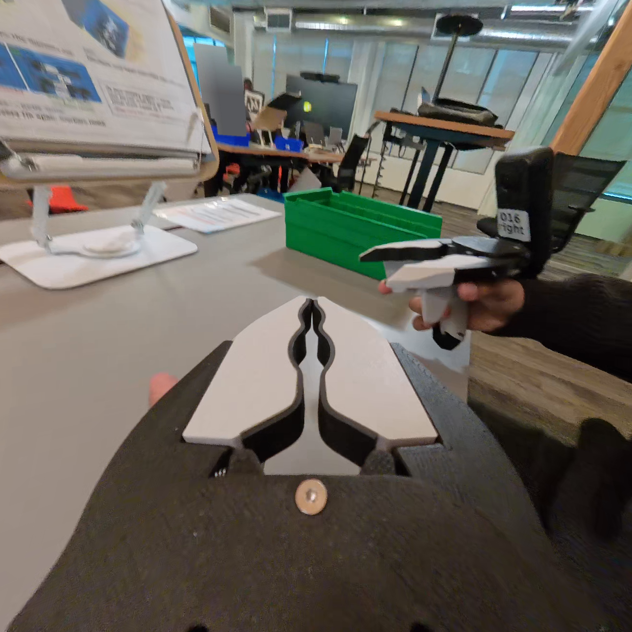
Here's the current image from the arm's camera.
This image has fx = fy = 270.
Input: Which has the larger depth value, pixel (460, 363) or pixel (396, 435)?
Output: pixel (460, 363)
Input: Say which is more distant from the camera: pixel (173, 393) or pixel (487, 7).
Output: pixel (487, 7)
Input: Between pixel (34, 208) and pixel (602, 402), how much farther out is the latter? Roughly is fine. Write numbers in words.
Output: one hundred seven centimetres
Input: depth of pixel (400, 129)
Roughly is fine. Write numbers in words.
Output: one hundred fifty-nine centimetres
Input: need distance pixel (396, 435) to pixel (173, 393)
Roughly is fine. Write numbers in words.
Output: six centimetres
